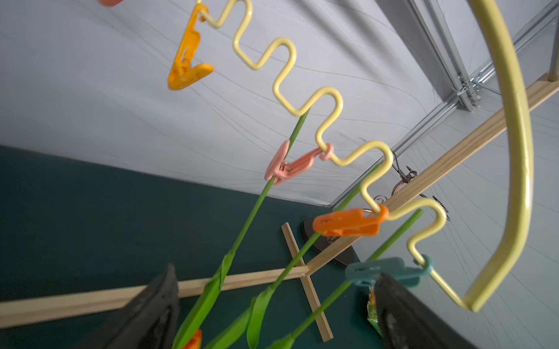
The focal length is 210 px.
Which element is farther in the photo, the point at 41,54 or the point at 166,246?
the point at 166,246

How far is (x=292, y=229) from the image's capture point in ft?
2.078

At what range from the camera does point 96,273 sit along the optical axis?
0.308 m

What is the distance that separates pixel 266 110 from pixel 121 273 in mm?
390

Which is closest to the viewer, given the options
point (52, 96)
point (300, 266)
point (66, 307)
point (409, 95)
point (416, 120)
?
point (66, 307)

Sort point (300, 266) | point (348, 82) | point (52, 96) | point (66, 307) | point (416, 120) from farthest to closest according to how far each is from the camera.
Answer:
1. point (416, 120)
2. point (300, 266)
3. point (348, 82)
4. point (52, 96)
5. point (66, 307)

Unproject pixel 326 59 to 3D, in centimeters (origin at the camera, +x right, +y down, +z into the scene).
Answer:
(10.1, -23.0, 43.0)

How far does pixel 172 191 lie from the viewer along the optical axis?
0.472m

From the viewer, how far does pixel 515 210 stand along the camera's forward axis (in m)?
0.110

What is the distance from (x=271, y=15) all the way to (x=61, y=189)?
1.490ft

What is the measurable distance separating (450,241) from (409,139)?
1.048 feet

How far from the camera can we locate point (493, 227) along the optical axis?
55.6 cm

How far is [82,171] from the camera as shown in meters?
0.382

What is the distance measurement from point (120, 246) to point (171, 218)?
98mm

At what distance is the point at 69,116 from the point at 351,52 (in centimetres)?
53.6

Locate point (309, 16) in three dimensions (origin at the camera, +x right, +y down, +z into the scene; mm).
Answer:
(54, -268, 363)

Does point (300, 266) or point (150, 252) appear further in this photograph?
point (300, 266)

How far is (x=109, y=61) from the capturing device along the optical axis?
0.299 metres

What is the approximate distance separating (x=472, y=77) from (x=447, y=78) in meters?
0.121

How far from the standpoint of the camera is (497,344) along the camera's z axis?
1.688 feet

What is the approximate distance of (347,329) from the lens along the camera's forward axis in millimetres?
523

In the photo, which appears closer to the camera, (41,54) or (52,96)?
(41,54)

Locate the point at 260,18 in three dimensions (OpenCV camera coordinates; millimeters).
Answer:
(-33, -251, 343)
